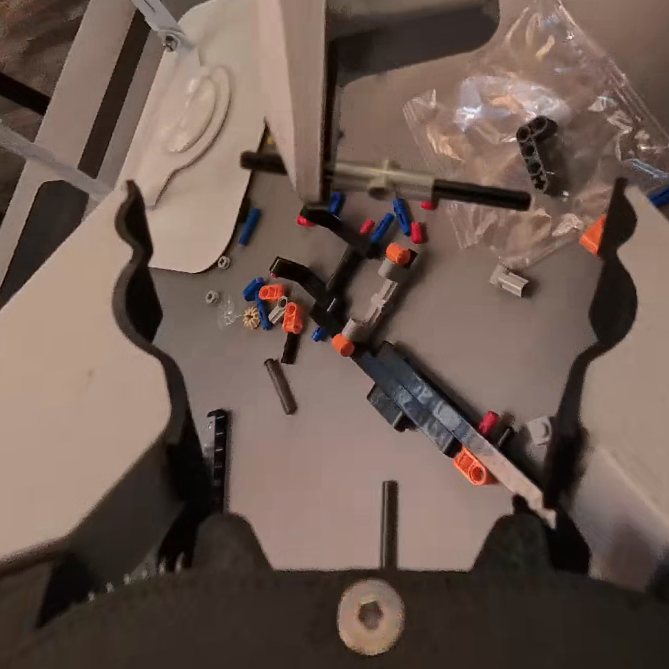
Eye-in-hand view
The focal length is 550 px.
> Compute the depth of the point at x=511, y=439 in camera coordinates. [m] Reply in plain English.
The depth at the point at x=511, y=439 is 0.206 meters.
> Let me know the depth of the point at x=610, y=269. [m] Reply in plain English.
The point at x=610, y=269 sits 0.094 meters from the camera.
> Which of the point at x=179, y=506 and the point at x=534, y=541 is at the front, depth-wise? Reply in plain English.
Looking at the point at x=179, y=506 and the point at x=534, y=541, what sits nearer the lens is the point at x=534, y=541.
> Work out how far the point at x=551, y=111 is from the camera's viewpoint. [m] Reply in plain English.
From the look of it, the point at x=551, y=111 is 0.217 meters from the camera.
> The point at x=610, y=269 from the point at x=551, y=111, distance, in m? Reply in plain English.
A string stretched from the point at x=610, y=269 to the point at x=551, y=111 would measure 0.155 meters.
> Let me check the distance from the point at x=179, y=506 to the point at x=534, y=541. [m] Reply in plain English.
Measured in 3D, the distance from the point at x=179, y=506 to the point at x=534, y=541 is 0.046 meters.
